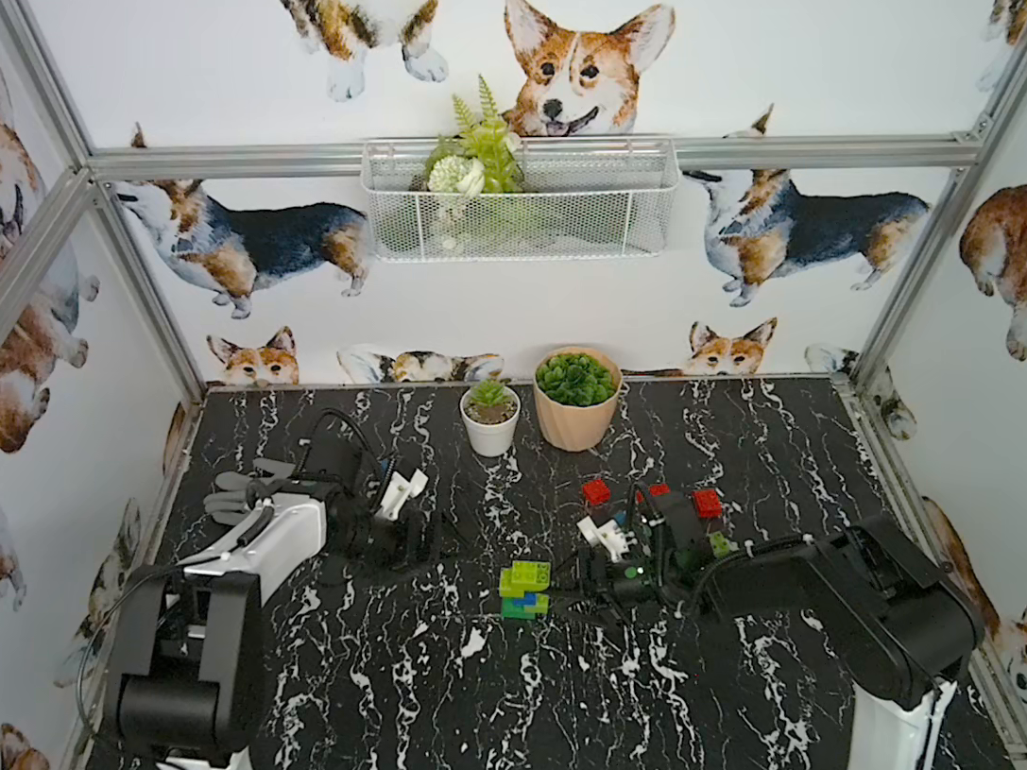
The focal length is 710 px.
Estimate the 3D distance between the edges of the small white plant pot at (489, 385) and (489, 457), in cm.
12.4
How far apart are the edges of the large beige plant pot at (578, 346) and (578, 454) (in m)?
0.17
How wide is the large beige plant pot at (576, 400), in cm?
13.1
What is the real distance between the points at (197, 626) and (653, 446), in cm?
80.0
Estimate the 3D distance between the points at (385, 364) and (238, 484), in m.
0.33
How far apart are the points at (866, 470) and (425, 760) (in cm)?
80.3
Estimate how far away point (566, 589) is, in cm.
86.9
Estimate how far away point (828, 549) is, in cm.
57.3
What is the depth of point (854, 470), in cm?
112.1
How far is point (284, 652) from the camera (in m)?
0.93
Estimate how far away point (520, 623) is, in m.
0.95
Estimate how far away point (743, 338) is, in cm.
123.6
